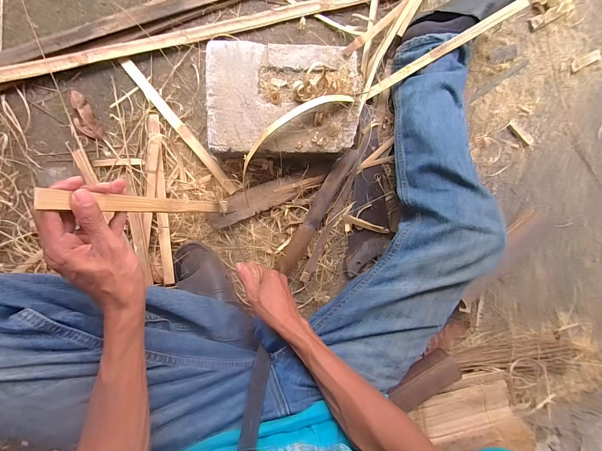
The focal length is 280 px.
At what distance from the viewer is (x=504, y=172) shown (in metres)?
0.71

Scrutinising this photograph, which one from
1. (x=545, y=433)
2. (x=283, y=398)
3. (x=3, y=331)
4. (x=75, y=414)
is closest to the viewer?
(x=3, y=331)

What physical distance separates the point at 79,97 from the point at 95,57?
0.08m

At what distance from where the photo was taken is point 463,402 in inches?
25.77

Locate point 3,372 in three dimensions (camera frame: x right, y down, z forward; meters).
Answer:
(-0.277, 0.137, 0.251)

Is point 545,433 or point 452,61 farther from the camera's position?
point 545,433

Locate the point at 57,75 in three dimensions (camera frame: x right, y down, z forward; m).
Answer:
(-0.465, -0.286, 0.513)

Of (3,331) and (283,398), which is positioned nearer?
(3,331)

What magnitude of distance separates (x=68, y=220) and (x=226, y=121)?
0.31 metres

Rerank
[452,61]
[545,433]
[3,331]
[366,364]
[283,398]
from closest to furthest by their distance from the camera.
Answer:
[3,331], [283,398], [366,364], [452,61], [545,433]

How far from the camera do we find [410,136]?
54.3cm

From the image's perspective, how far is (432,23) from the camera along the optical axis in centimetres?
57.5

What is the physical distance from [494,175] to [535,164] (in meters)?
0.11

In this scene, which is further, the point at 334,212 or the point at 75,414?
the point at 334,212

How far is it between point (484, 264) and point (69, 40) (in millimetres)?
824

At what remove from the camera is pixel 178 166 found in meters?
0.57

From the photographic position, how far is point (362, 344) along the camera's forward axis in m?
0.44

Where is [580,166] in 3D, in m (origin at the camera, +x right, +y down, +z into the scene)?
(0.693, -0.147, 0.726)

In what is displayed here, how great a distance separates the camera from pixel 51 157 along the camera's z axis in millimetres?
537

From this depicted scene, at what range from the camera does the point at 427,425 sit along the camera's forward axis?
63.5cm

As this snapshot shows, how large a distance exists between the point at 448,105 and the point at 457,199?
212mm

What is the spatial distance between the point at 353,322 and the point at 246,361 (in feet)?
0.57

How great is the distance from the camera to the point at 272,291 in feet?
1.50
